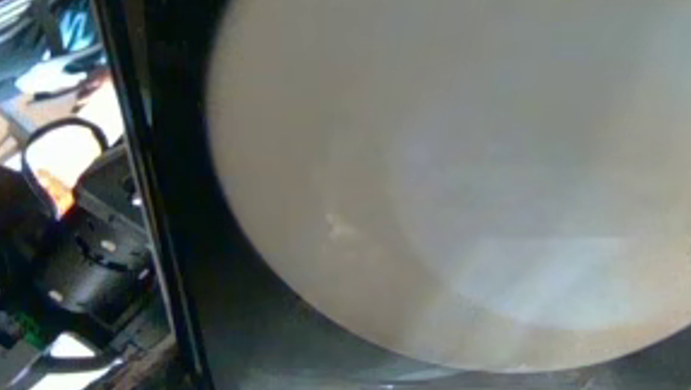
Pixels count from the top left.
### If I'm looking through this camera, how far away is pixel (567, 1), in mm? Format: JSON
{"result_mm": 68}

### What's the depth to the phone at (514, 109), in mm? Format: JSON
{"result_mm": 74}

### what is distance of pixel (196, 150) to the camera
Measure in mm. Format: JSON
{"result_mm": 82}

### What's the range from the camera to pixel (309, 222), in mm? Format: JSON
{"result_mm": 84}

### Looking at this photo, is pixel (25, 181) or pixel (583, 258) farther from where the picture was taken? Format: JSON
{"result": "pixel (25, 181)"}

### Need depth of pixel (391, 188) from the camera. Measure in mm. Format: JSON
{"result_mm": 81}

